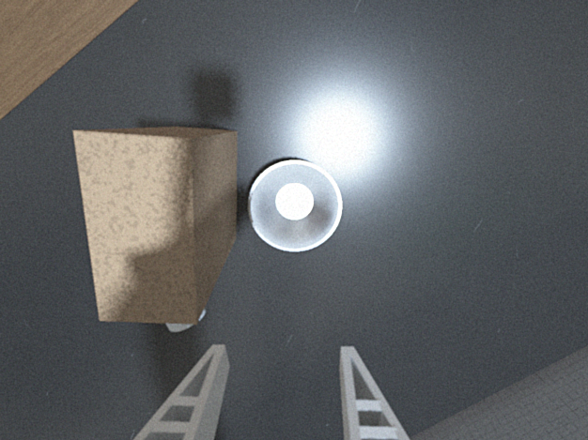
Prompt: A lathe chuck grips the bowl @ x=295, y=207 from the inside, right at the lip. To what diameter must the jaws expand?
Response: 0.094 m

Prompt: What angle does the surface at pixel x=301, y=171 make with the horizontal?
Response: 47 deg

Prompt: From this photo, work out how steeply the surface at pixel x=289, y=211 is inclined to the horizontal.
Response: 0 deg

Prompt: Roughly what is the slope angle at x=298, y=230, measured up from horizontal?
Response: 41 deg

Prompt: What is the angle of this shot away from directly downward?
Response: 17 deg

